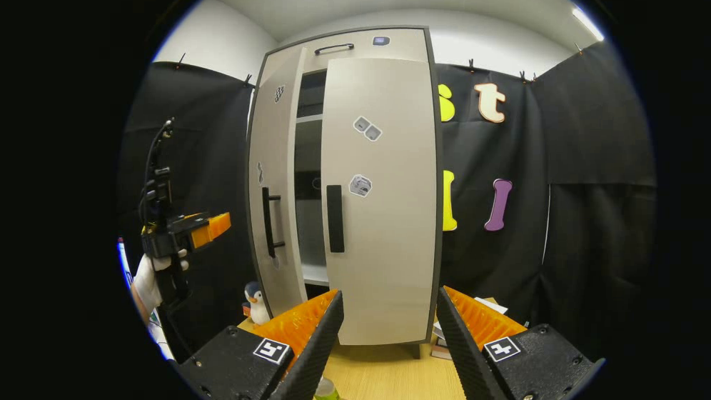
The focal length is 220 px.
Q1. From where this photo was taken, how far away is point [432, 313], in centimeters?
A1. about 44.7 cm

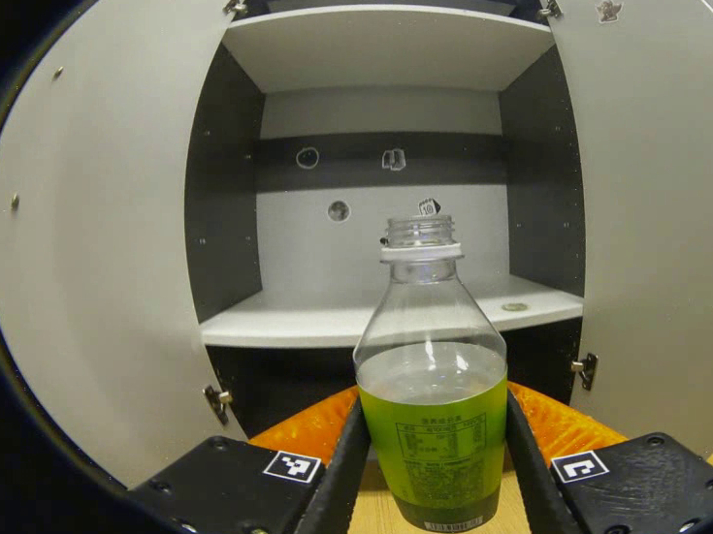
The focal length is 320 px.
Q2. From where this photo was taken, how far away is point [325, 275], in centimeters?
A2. about 59.0 cm

